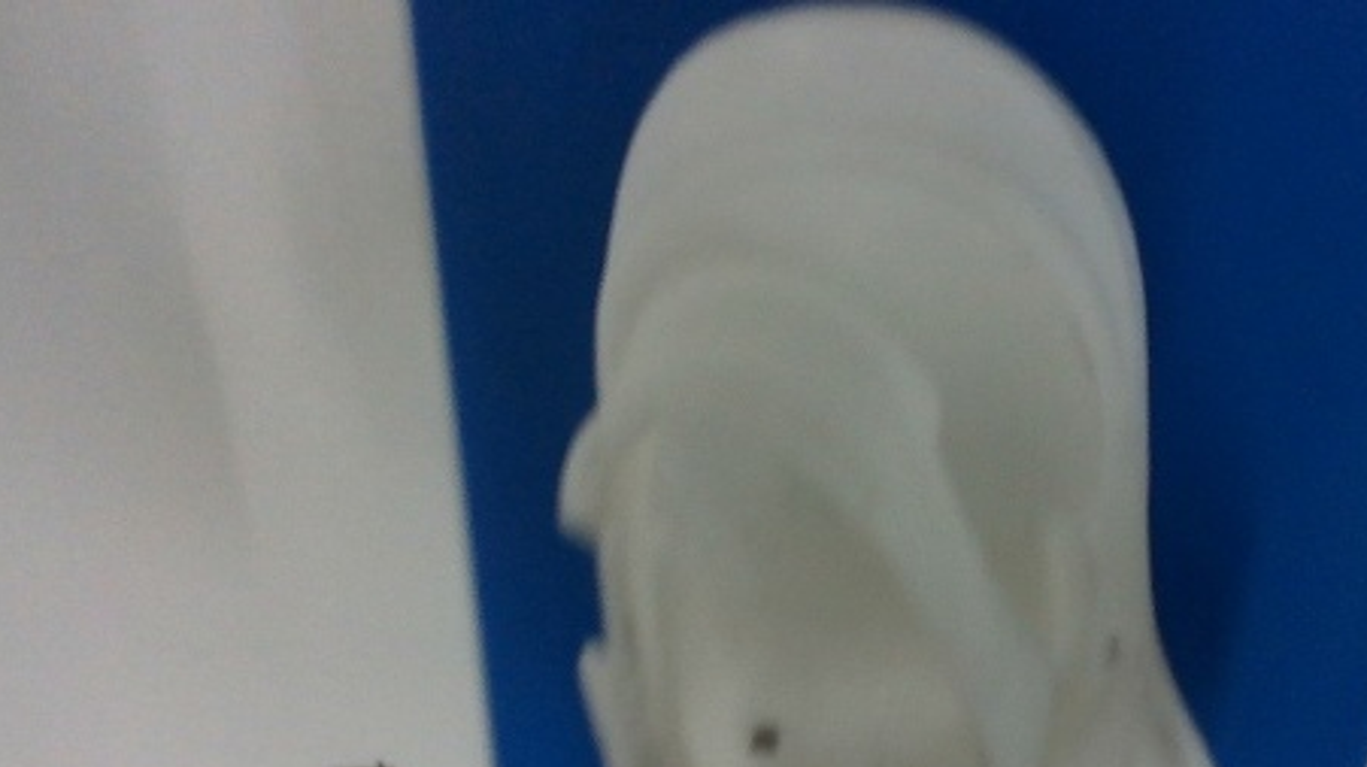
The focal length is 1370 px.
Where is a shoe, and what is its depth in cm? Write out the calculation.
Location: (886, 577)
Opposite edges: (596, 558), (1148, 544)
Size in the image = sqrt((1148 - 596)**2 + (558 - 544)**2) = 552 px
Physical size ~ 5.3 cm
Depth = focal length * physical size / size in the image = 1370 * 5.3 / 552 = 13.2 cm
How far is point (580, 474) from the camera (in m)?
0.14
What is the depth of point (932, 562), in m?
0.13
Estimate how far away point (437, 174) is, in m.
0.13
